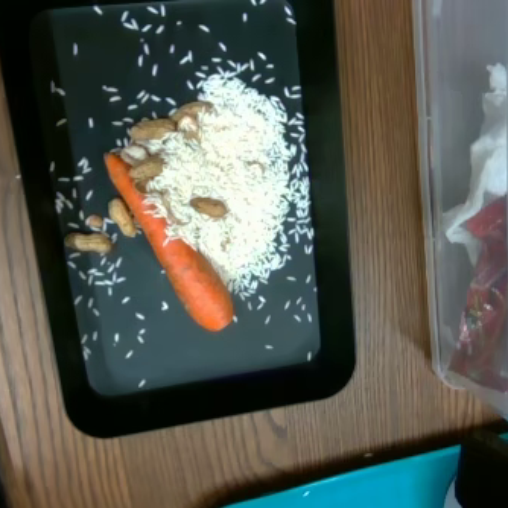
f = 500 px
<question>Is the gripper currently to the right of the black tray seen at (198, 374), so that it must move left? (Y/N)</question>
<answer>Y</answer>
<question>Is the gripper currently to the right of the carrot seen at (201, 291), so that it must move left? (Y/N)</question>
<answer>Y</answer>
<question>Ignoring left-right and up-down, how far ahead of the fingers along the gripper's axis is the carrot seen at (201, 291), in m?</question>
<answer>~0.204 metres</answer>
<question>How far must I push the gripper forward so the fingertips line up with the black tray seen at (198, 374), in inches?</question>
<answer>~8.2 inches</answer>
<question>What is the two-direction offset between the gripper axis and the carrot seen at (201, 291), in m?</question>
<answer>0.015 metres to the left / 0.074 metres down</answer>
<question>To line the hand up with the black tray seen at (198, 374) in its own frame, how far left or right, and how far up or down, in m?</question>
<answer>0.019 metres to the left / 0.142 metres down</answer>
